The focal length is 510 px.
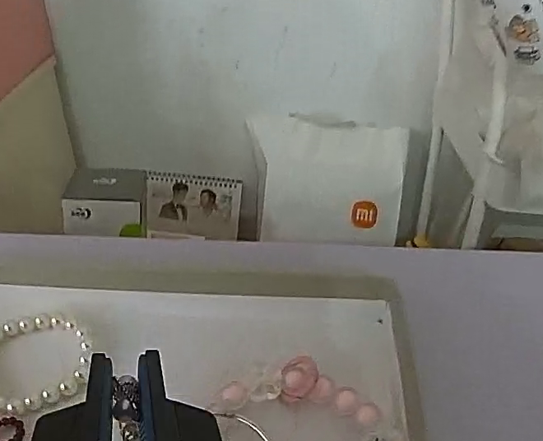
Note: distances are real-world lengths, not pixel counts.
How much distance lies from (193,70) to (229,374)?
605mm

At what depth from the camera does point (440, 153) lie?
0.734 metres

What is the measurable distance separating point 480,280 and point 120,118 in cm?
65.8

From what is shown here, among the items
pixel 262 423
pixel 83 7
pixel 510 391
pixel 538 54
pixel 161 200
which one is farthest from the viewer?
pixel 161 200

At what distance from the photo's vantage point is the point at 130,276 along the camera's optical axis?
0.270 m

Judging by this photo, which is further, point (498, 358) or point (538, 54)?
point (538, 54)

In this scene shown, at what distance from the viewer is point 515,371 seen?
0.245 meters

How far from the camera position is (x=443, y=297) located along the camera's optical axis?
290 mm

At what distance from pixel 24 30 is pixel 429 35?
1.934 ft

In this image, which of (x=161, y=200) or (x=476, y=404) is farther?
(x=161, y=200)

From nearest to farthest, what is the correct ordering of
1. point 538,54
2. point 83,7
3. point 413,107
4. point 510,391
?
1. point 510,391
2. point 538,54
3. point 83,7
4. point 413,107

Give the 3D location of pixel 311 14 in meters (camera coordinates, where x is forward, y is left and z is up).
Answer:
(0.699, -0.071, 0.295)

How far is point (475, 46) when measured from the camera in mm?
559

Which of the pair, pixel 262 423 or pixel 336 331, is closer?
pixel 262 423

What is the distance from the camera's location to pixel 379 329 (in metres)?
0.254

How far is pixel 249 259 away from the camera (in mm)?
316

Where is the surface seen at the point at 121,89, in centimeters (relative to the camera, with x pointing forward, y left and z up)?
(77.0, 23.3, 21.3)

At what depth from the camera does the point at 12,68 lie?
0.593m

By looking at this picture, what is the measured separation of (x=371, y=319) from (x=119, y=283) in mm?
138

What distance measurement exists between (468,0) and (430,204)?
0.323 m

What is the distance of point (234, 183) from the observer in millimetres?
865

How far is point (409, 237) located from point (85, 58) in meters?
0.596

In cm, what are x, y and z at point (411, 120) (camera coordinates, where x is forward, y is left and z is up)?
(79.2, -23.3, 15.8)
